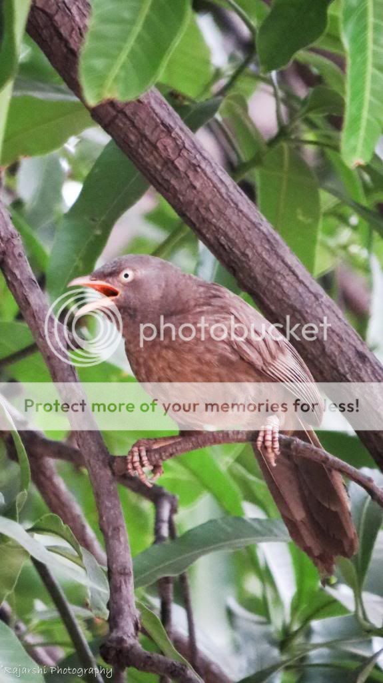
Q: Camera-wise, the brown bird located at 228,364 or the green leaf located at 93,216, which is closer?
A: brown bird
